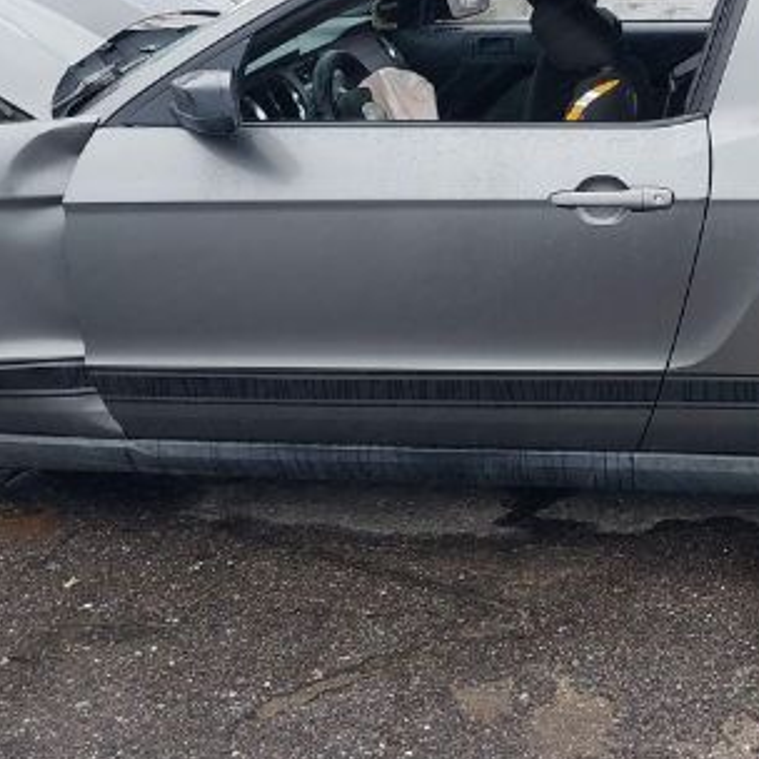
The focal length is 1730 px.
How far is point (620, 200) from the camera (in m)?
3.84
